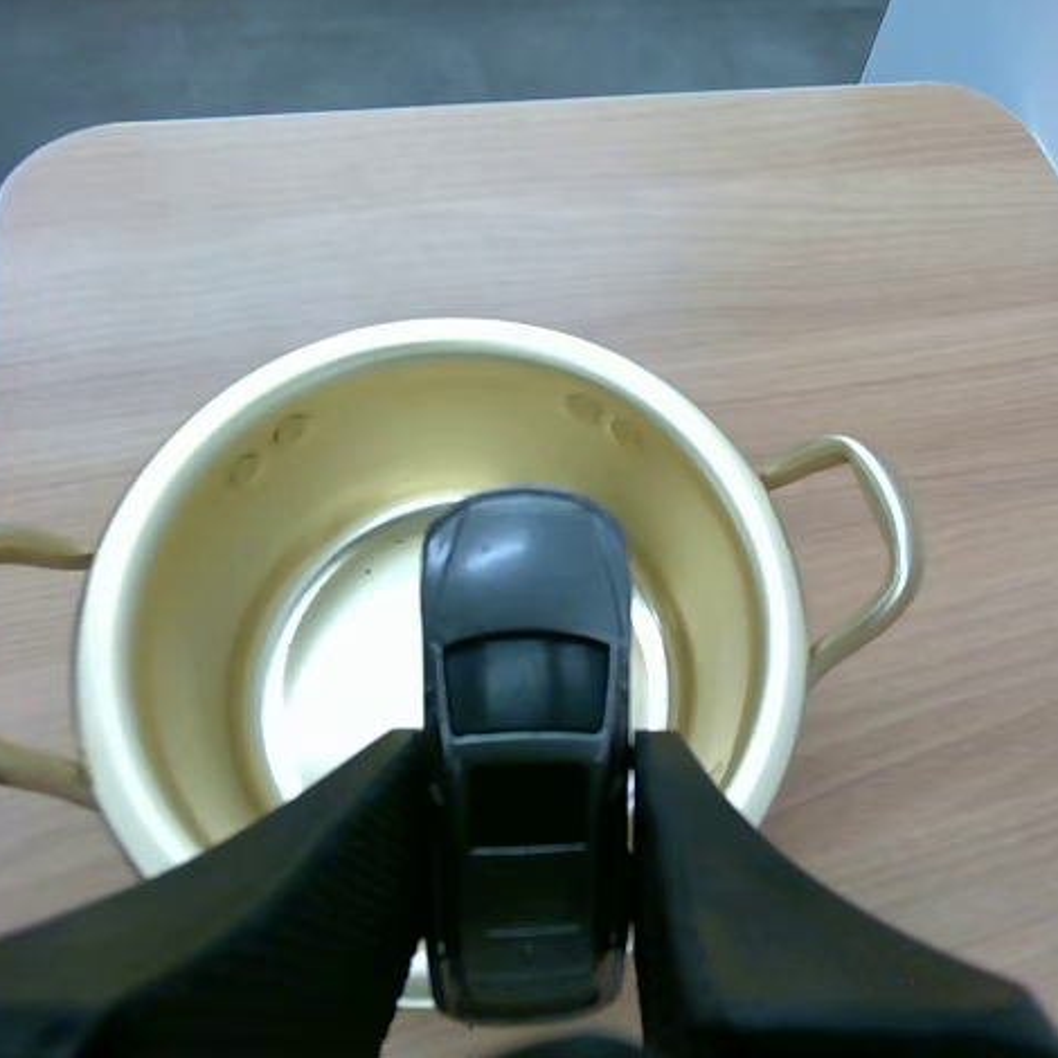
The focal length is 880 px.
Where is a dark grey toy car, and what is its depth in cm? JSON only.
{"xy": [523, 741], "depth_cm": 10.2}
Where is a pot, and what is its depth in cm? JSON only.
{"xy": [196, 539], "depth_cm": 21.7}
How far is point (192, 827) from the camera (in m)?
0.178
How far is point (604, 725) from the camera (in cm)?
10.3
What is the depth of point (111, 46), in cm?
135.0
